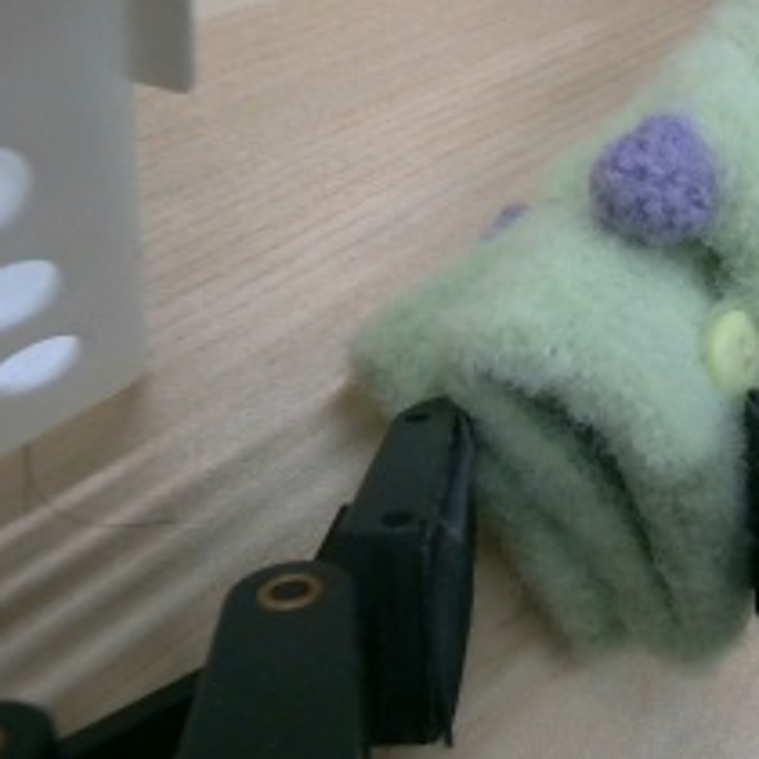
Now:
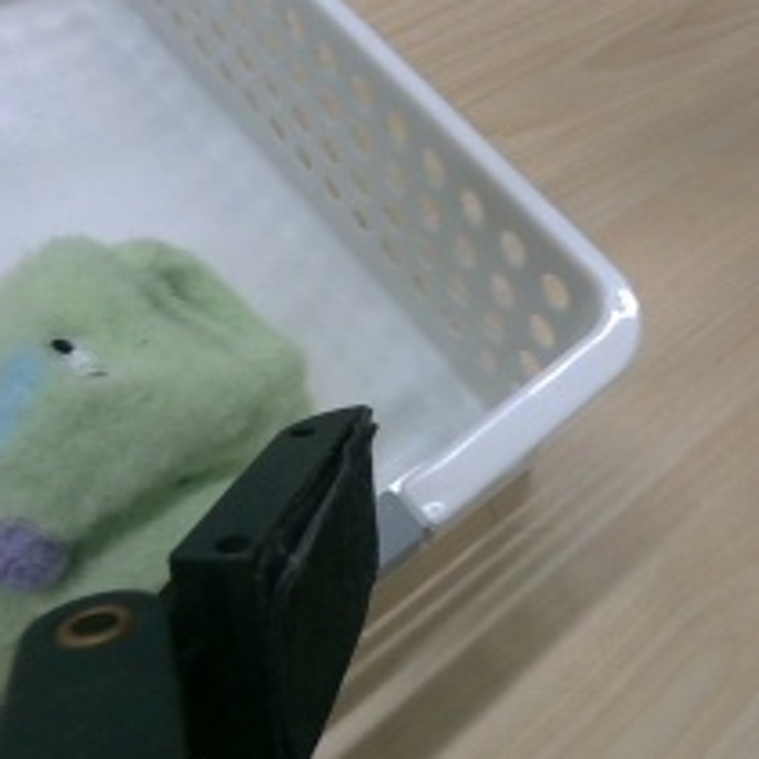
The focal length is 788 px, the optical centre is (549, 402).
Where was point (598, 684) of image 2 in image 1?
out of view
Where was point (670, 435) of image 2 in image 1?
hidden
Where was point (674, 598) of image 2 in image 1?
hidden
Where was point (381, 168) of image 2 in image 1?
out of view
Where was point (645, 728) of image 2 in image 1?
out of view
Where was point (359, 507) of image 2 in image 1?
on the gripper
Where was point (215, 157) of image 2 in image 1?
out of view
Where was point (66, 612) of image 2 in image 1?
on the gripper
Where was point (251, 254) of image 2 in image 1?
out of view
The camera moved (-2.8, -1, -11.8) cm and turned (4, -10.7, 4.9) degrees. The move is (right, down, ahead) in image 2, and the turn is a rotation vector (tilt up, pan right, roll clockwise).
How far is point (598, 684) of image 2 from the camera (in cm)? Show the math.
Match in image 1: out of view, so can't triangulate
Depth ≈ 20.6 cm
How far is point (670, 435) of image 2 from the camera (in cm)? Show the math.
Match in image 1: hidden, so can't triangulate
Depth ≈ 24.5 cm
